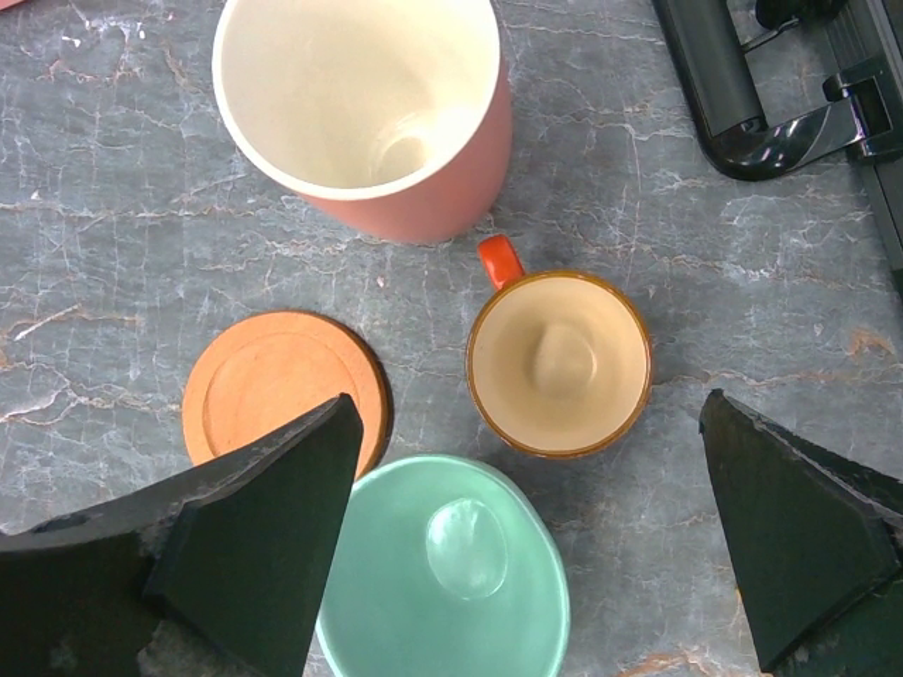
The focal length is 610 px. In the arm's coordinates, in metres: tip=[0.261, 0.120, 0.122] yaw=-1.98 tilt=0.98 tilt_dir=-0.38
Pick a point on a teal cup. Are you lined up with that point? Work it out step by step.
Teal cup: at (445, 598)
Where the gripper would land if it went straight down: (541, 403)
Offset right in the image: about -0.041 m
Offset up in the image: about -0.082 m
Image right, in the arm's axes = (cos(yaw), sin(yaw)) = (cos(-1.98), sin(-1.98)) = (-0.398, -0.917)
Image up, in the arm's axes = (-sin(yaw), cos(yaw)) = (0.917, -0.398)
Move = offset right * image right + offset up * image up = -0.041 * (-0.398, -0.917) + (-0.082) * (0.917, -0.398) = (-0.059, 0.070) m
Target = tip + move = (0.261, 0.120) + (-0.059, 0.070) = (0.202, 0.190) m
Distance to move = sqrt((-0.059)^2 + 0.070^2) = 0.092 m
Lined up (within 0.02 m)? 0.092 >= 0.02, so no
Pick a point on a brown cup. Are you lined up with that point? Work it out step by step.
Brown cup: at (558, 358)
Where the gripper would land if it went straight down: (541, 403)
Offset right in the image: about 0.006 m
Offset up in the image: about 0.018 m
Image right, in the arm's axes = (cos(yaw), sin(yaw)) = (cos(-1.98), sin(-1.98)) = (-0.398, -0.917)
Image up, in the arm's axes = (-sin(yaw), cos(yaw)) = (0.917, -0.398)
Move = offset right * image right + offset up * image up = 0.006 * (-0.398, -0.917) + 0.018 * (0.917, -0.398) = (0.014, -0.013) m
Target = tip + move = (0.261, 0.120) + (0.014, -0.013) = (0.275, 0.107) m
Distance to move = sqrt(0.014^2 + (-0.013)^2) = 0.019 m
Lined up (within 0.02 m)? 0.019 < 0.02, so yes
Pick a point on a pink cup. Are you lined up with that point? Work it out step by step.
Pink cup: at (361, 88)
Where the gripper would land if it went straight down: (541, 403)
Offset right in the image: about -0.069 m
Offset up in the image: about 0.122 m
Image right, in the arm's axes = (cos(yaw), sin(yaw)) = (cos(-1.98), sin(-1.98)) = (-0.398, -0.917)
Image up, in the arm's axes = (-sin(yaw), cos(yaw)) = (0.917, -0.398)
Move = offset right * image right + offset up * image up = -0.069 * (-0.398, -0.917) + 0.122 * (0.917, -0.398) = (0.139, 0.015) m
Target = tip + move = (0.261, 0.120) + (0.139, 0.015) = (0.400, 0.135) m
Distance to move = sqrt(0.139^2 + 0.015^2) = 0.140 m
Lined up (within 0.02 m)? 0.140 >= 0.02, so no
